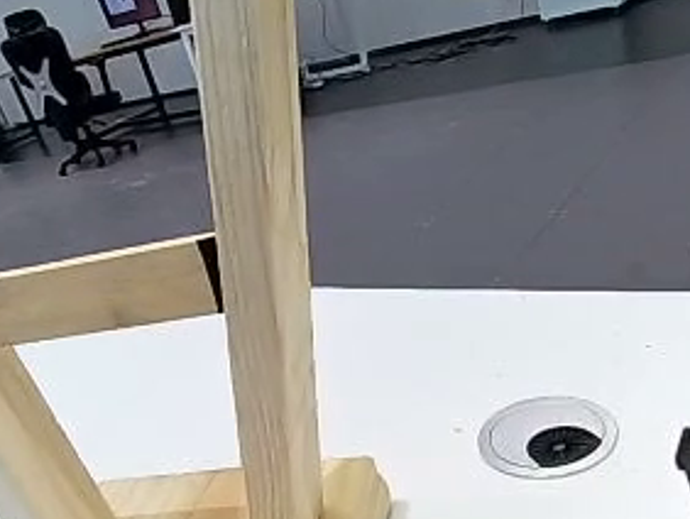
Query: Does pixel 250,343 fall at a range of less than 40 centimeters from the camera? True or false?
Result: true
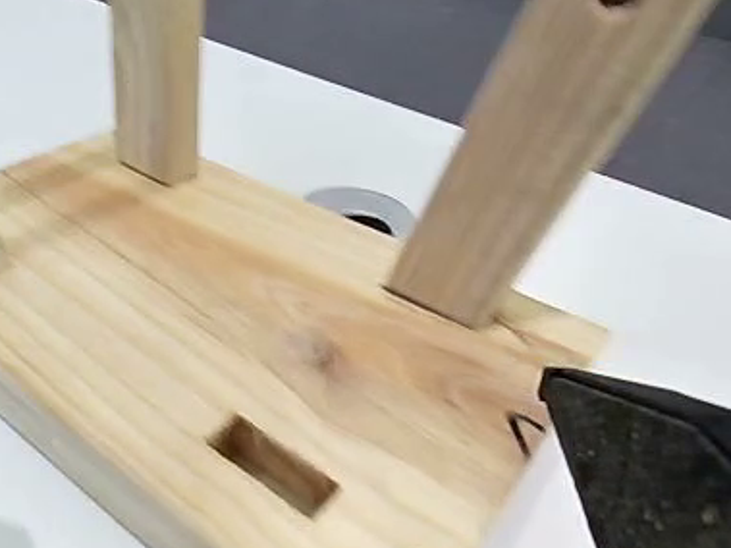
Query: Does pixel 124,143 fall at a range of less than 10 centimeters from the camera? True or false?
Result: false
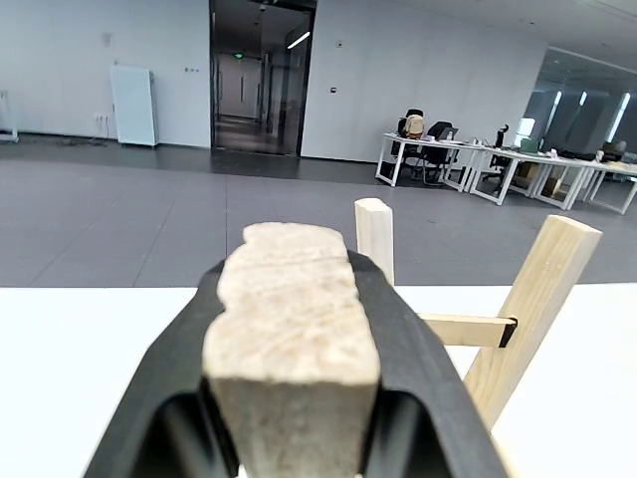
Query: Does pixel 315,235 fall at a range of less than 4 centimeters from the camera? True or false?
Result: false
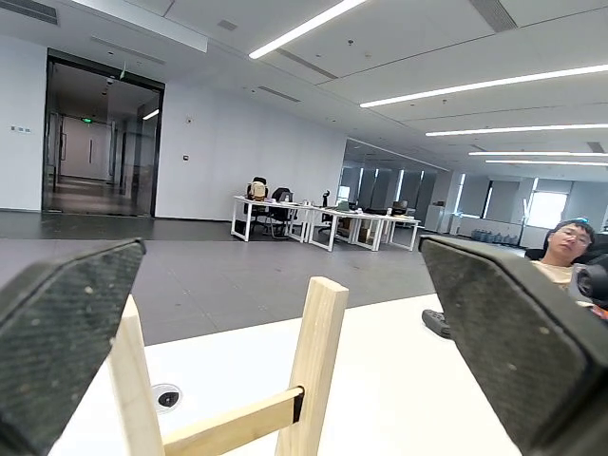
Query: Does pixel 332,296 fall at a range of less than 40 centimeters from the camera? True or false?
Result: true
